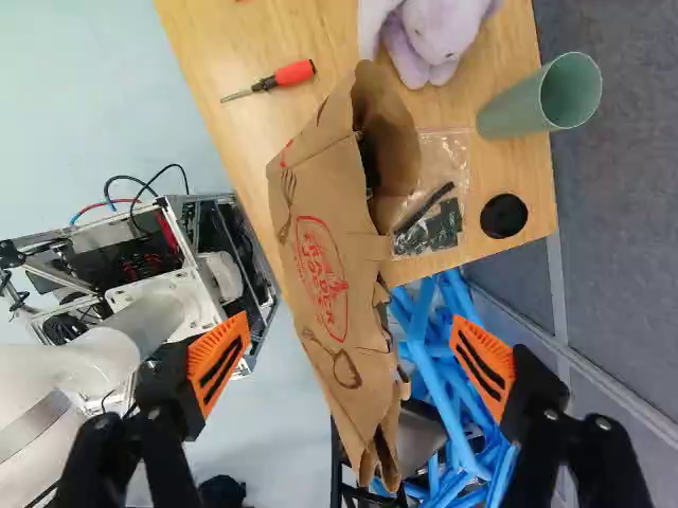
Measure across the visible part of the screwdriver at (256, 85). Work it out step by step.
Actual size ≈ 16.4 cm
Opposite edges: (221, 97), (315, 66)
Size in the image = √((315 − 221)² + (97 − 66)²) = 99 px
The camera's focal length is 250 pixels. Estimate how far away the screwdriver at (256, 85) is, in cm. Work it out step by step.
Depth = focal length × actual size / size in the image = 250 × 16.4 / 99 = 41.4 cm
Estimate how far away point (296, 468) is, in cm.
162.3
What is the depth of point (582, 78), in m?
0.319
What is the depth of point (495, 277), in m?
0.933
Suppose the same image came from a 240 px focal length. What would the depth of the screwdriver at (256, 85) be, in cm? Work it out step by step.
Depth = focal length × actual size / size in the image = 240 × 16.4 / 99 = 39.8 cm
